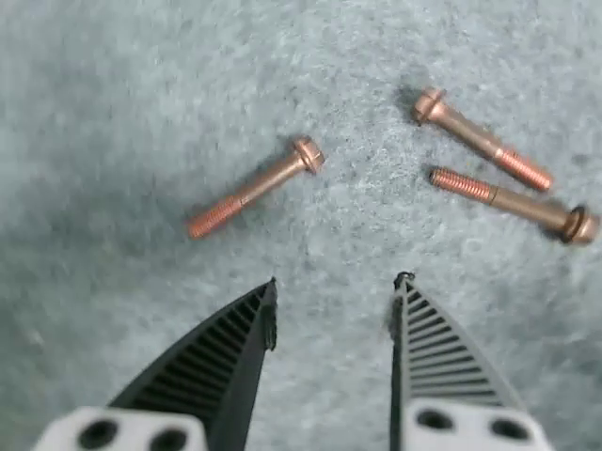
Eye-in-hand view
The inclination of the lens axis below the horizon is 80°.
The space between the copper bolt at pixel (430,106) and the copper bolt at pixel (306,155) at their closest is 4.8 centimetres.
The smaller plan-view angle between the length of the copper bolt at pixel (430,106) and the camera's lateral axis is 32°.
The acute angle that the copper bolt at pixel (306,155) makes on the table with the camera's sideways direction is 35°.
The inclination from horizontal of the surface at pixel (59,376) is 0°.
